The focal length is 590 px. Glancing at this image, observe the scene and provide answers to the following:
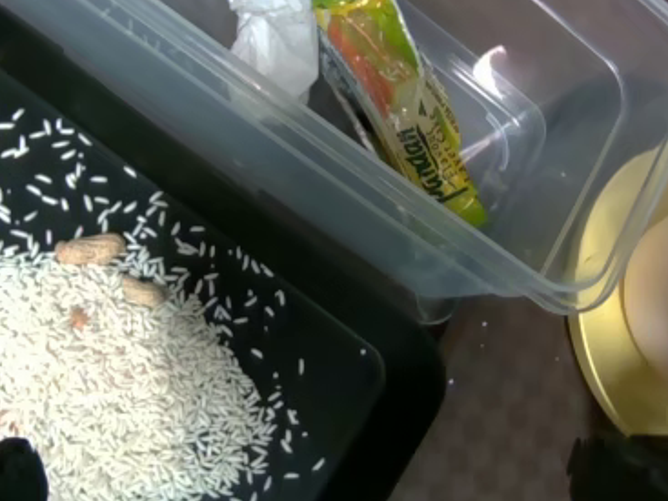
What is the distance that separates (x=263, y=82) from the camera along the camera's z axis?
17.9 centimetres

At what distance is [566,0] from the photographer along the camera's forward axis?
0.252 meters

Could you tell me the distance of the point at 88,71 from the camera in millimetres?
232

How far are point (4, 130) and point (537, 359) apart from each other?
0.273 m

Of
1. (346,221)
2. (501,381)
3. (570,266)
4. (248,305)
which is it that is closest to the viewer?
(570,266)

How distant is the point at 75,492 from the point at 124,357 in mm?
56

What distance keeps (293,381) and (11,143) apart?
0.159 meters

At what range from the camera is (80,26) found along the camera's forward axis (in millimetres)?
208

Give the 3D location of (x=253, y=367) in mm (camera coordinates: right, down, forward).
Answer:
(-36, 52, 260)

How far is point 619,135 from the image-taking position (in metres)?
0.253

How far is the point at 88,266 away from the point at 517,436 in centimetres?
21.7

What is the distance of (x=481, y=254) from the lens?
0.648ft

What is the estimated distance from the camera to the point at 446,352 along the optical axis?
289 mm

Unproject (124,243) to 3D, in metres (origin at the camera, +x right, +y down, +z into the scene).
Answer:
(-0.091, -0.003, 0.251)

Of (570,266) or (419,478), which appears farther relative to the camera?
(419,478)

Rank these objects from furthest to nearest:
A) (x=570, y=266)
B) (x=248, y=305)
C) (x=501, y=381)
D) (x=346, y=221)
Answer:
(x=501, y=381) → (x=248, y=305) → (x=346, y=221) → (x=570, y=266)

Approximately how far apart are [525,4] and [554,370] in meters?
0.177

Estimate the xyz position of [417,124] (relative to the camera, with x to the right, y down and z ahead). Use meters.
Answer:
(0.039, -0.059, 0.283)

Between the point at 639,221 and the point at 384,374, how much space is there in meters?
0.126

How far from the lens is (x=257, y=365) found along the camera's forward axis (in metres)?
0.260

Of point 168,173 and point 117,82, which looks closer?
point 117,82

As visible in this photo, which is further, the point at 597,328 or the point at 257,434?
the point at 597,328

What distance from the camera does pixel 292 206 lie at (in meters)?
0.252
